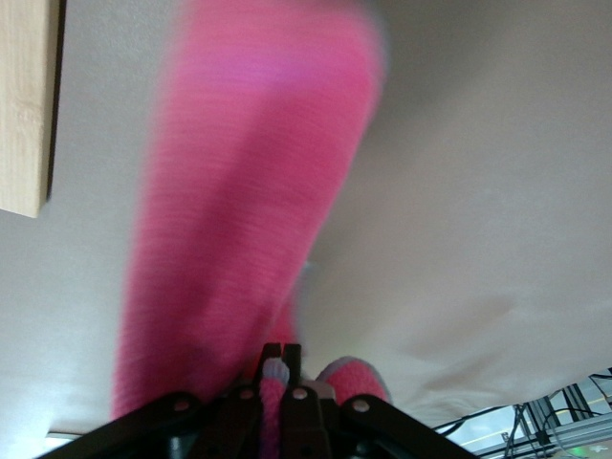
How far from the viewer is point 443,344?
54.0cm

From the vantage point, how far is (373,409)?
107 mm

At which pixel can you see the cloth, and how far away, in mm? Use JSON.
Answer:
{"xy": [248, 192], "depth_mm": 181}

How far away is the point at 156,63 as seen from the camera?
233 millimetres

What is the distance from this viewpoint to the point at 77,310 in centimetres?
43.2

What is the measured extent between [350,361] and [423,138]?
0.187 meters

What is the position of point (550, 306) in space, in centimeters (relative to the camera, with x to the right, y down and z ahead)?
(31.3, 9.8, 47.5)

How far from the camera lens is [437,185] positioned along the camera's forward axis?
317 mm

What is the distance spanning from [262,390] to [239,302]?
1.52 inches

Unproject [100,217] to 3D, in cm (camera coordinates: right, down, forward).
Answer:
(-18.4, -1.2, 32.5)

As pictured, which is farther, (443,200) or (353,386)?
(443,200)

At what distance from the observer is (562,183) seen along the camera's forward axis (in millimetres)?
320

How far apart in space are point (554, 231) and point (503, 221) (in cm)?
6.1

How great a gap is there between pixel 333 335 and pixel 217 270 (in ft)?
1.228

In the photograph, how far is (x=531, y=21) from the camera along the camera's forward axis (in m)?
0.224

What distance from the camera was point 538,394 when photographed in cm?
72.6

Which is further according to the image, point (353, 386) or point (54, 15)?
point (54, 15)

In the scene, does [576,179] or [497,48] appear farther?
[576,179]
